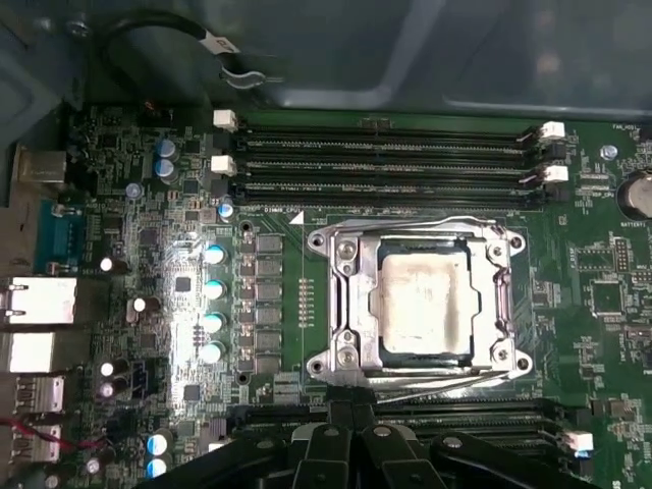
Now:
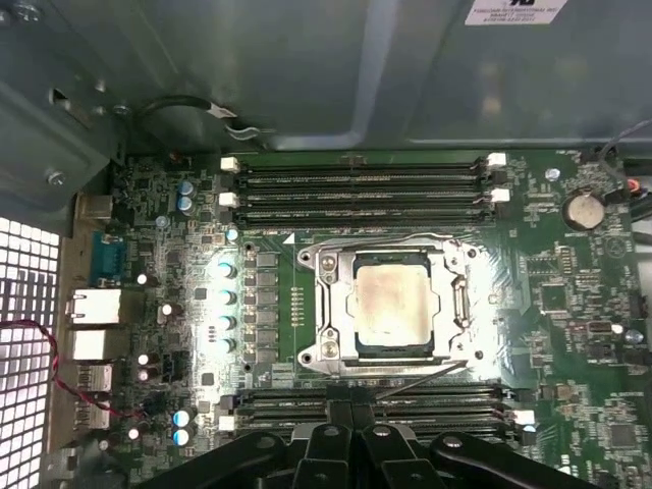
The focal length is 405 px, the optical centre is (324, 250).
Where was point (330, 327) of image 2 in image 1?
[348, 329]
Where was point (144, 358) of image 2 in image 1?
[108, 367]
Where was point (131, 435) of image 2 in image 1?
[90, 468]
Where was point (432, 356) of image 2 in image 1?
[470, 365]
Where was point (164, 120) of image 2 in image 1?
[140, 51]
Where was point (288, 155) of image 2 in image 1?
[297, 113]
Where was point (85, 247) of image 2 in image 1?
[27, 219]
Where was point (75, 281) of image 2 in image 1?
[14, 266]
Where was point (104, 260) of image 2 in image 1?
[55, 238]
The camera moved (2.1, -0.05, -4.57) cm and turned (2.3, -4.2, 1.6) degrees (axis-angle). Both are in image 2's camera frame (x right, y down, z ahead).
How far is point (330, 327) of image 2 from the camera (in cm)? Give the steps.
In image 1: (348, 329)
Lens distortion: small
Corrected for the turn = (348, 329) rotated by (-2.3, 4.2, -1.6) degrees = (381, 346)
Shift in x = 381 - 330 = 51 px
Pixels from centre = 381 - 324 = 57 px
Depth = (focal length · move right - pixels from centre · move ahead) / shift = (405 · 2.1 - 57 · (-4.57)) / 51 = (850.5 - (-260.49)) / 51 = 1110.99 / 51 = 21.8 cm
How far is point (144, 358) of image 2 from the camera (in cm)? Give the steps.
In image 1: (108, 367)
Lens distortion: small
Corrected for the turn = (108, 367) rotated by (-2.3, 4.2, -1.6) degrees = (146, 386)
Shift in y = 386 - 358 = 28 px
Pixels from centre = 386 - 250 = 136 px
Depth = (focal length · move down - pixels from centre · move ahead) / shift = (405 · (-0.05) - 136 · (-4.57)) / 28 = (-20.25 - (-621.52)) / 28 = 601.27 / 28 = 21.5 cm
